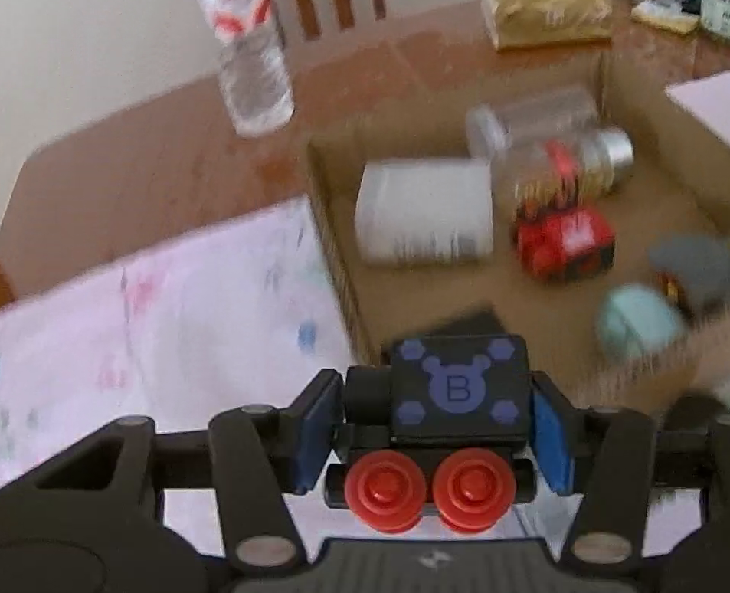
Am I right that the surface at 643,318 is closer to the camera than the surface at 270,396, or not? Yes or no? Answer: Yes.
quick q: the surface at 64,438 under 260 mm from the cam? Yes or no? Answer: No.
What is the distance between the camera and the surface at 145,53 in millimeters? Digits only. Answer: 1165
Given 100 mm, is the surface at 473,267 nearer the camera than that? Yes or no? Answer: No.
